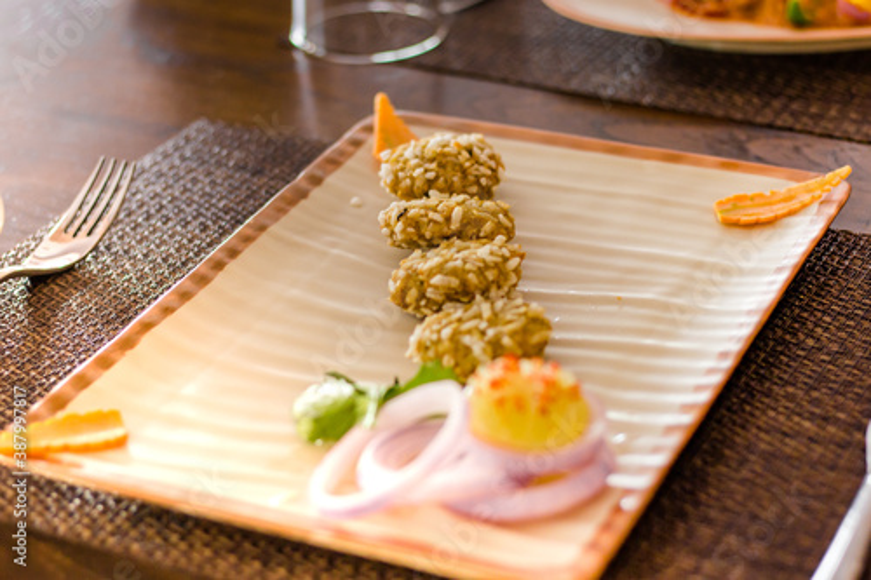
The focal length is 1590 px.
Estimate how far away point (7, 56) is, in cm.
87.2
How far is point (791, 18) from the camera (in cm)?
77.4
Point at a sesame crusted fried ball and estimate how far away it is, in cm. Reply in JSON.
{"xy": [479, 333], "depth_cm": 52.5}
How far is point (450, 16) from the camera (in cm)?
89.0
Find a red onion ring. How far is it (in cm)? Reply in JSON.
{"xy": [493, 472], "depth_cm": 46.7}
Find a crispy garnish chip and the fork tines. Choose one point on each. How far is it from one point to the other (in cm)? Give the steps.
Crispy garnish chip: at (776, 201), depth ≈ 61.3 cm
Fork tines: at (98, 197), depth ≈ 65.8 cm
Difference across the image ≈ 27.1 cm
Depth difference = 65.8 − 61.3 = 4.5 cm
Total distance = √(difference across the image² + depth difference²) = √(27.1² + 4.5²) = 27.5 cm
